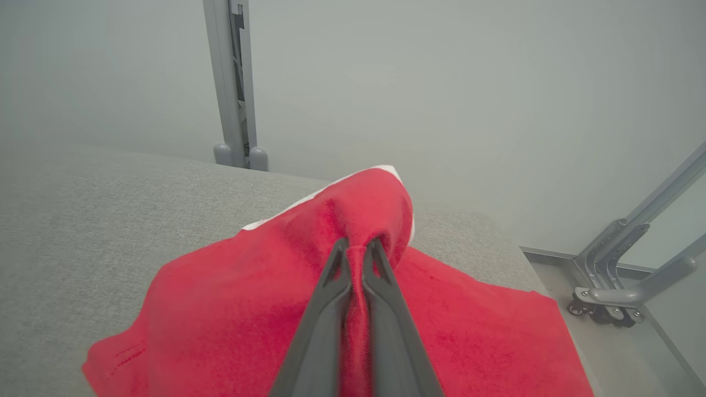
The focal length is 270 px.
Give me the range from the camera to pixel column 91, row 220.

249 mm

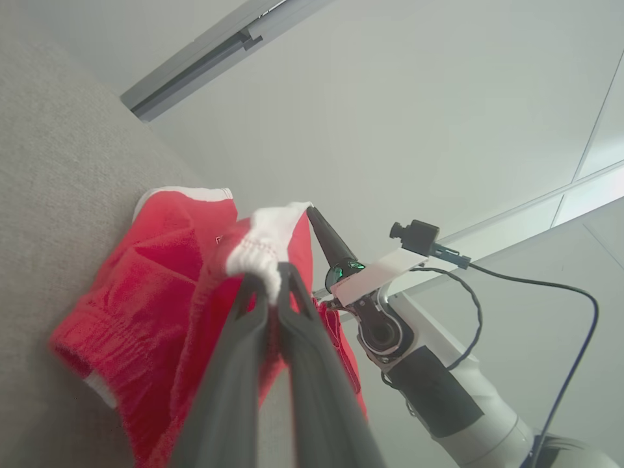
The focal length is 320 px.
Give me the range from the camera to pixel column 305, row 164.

789 mm

